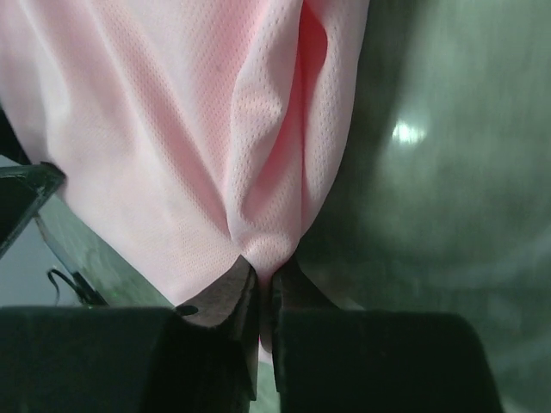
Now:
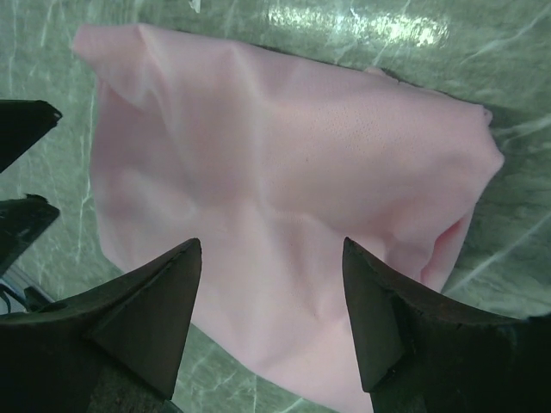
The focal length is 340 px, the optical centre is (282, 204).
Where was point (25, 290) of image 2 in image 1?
[73, 274]
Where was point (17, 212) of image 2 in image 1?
moved
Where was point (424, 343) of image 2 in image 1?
on the gripper
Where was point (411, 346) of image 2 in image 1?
on the gripper
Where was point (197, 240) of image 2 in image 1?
on the gripper
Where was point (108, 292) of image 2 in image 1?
on the gripper
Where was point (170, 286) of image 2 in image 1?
on the gripper
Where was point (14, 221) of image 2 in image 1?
moved
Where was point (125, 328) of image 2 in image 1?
on the gripper
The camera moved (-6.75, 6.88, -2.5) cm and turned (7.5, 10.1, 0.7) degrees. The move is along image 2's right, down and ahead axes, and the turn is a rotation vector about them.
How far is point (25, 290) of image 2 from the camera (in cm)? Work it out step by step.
Same point in image 1: (73, 274)
Lens distortion: small
Corrected for the turn = (73, 274) rotated by (-7.5, -10.1, -0.7) degrees = (-31, 340)
Disparity in x = -31 - 25 = -56 px
Pixels from centre = -31 - 282 = -313 px
Depth = (focal length · move right - pixels from centre · move ahead) / disparity = (340 · (-6.75) - (-313) · (-2.5)) / (-56) = (-2295 - 782.5) / (-56) = -3077.5 / (-56) = 55.0 cm
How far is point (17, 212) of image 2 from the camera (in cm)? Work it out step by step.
Same point in image 1: it moved, so can't triangulate
Estimated depth ≈ 13.0 cm
